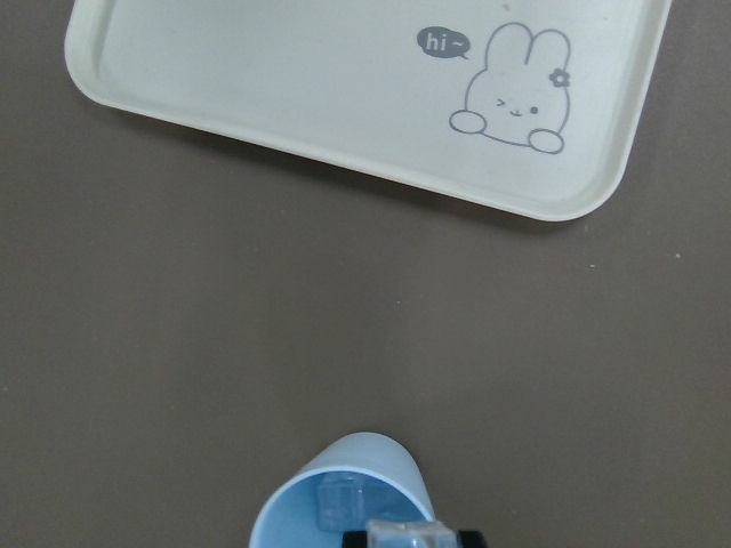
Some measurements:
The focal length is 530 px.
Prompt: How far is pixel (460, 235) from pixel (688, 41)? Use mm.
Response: 148 mm.

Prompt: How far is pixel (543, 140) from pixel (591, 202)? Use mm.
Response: 39 mm.

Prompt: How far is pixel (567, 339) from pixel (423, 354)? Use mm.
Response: 72 mm.

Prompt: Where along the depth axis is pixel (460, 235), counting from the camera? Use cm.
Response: 27.2 cm.

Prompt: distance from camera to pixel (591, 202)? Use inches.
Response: 10.3 in.

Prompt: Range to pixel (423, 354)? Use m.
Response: 0.272 m.

